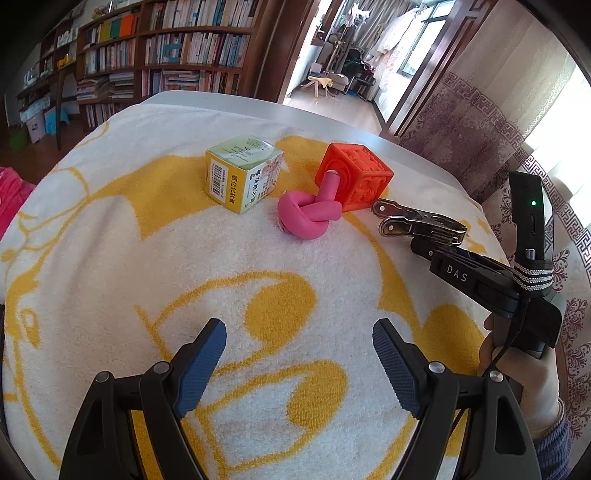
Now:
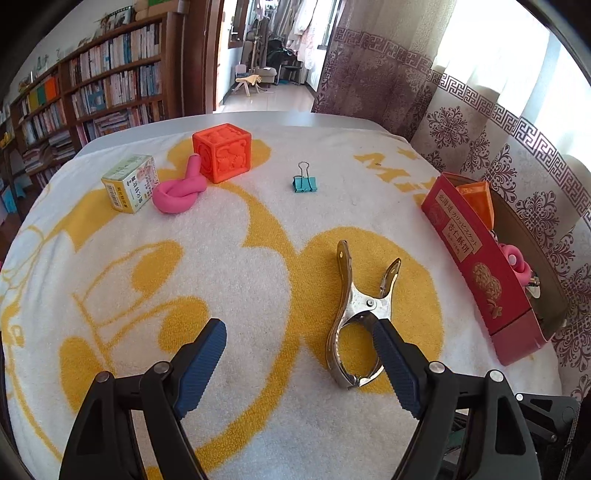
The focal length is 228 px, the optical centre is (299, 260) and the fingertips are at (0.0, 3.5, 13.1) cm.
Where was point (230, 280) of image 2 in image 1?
[368, 348]
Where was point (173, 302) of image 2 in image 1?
[309, 367]
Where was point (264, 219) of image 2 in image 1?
[393, 278]
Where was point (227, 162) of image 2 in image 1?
[361, 194]
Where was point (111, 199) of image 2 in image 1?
[208, 182]
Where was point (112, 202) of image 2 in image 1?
[209, 186]
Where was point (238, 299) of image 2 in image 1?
[375, 371]
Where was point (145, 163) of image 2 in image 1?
[275, 157]
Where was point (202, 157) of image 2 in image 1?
[339, 178]
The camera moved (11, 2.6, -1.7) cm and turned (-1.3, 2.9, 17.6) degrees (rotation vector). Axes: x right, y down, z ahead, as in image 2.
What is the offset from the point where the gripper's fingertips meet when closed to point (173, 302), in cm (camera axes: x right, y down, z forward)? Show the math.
Match in image 1: (309, 367)
Lens distortion: too large to triangulate
Depth ≈ 14.6 cm
Right of the camera ≈ -9.2 cm
Down from the camera ≈ 3.1 cm
Offset = (right, down, depth) - fingertips = (-9.2, 3.1, 14.6) - (0.0, 3.5, 13.1) = (-9.2, -0.4, 1.5) cm
If I closed now, would that point be between the fingertips? no
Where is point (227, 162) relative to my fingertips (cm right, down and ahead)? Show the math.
Match in image 1: (361, 194)
Lens distortion: too large to triangulate
Depth ≈ 23.2 cm
Right of the camera ≈ -8.1 cm
Down from the camera ≈ -11.1 cm
Offset = (right, down, depth) - fingertips = (-8.1, -11.1, 23.2) - (0.0, 3.5, 13.1) = (-8.1, -14.6, 10.1) cm
If I closed now, would that point be between the fingertips? no
